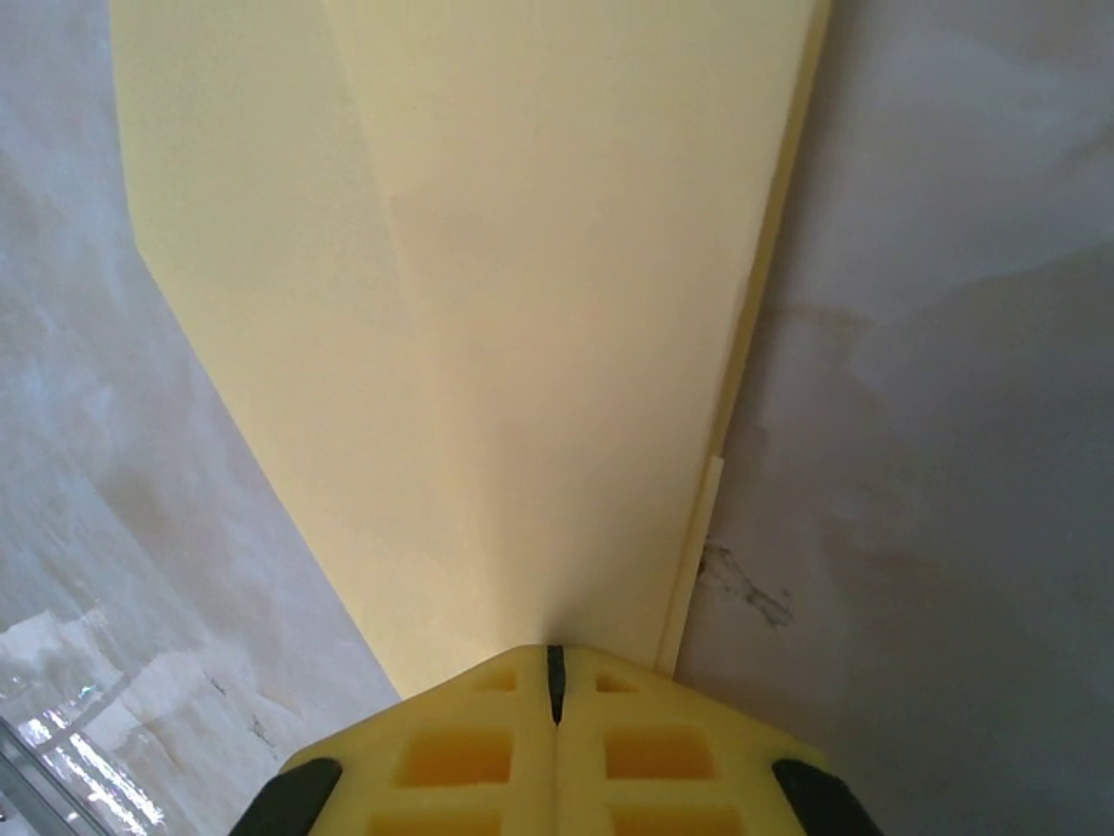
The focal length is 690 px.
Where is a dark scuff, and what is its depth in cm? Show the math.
Pixel: (749, 589)
Edge pixels: (702, 560), (791, 611)
Apparent span = √((791 − 702)² + (611 − 560)²) = 103 px
Actual span ≈ 1.1 cm
Depth = focal length × actual span ÷ apparent span = 690 × 1.1 ÷ 103 = 7.4 cm
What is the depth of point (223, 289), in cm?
10.6
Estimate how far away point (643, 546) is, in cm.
7.9
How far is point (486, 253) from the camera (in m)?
0.08
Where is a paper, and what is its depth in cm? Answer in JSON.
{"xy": [523, 312], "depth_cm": 7.7}
